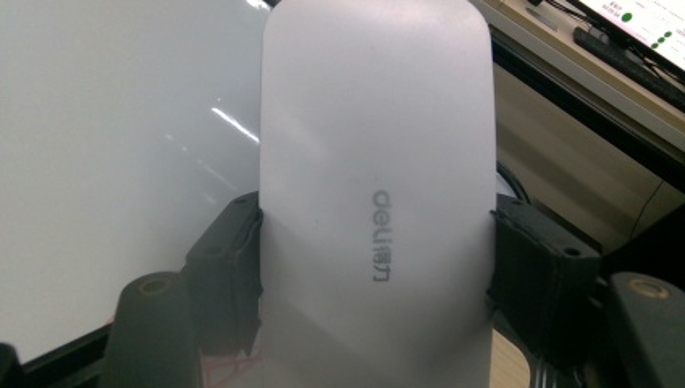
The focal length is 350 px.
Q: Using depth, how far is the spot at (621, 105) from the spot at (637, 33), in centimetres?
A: 38 centimetres
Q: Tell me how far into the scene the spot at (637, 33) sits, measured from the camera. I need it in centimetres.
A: 121 centimetres
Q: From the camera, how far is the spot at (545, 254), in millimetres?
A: 71 millimetres
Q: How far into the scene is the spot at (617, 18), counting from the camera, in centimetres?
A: 121 centimetres
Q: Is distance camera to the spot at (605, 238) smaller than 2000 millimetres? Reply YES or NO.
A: YES
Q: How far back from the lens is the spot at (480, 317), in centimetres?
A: 9 centimetres
